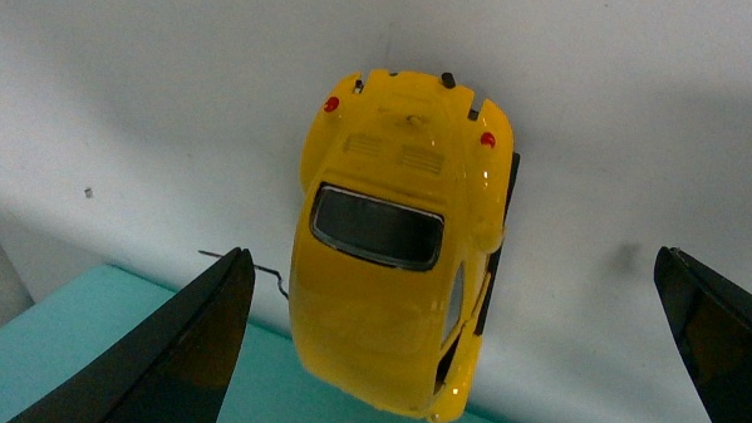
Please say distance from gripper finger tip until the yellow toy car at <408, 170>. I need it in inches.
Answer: 0.9 in
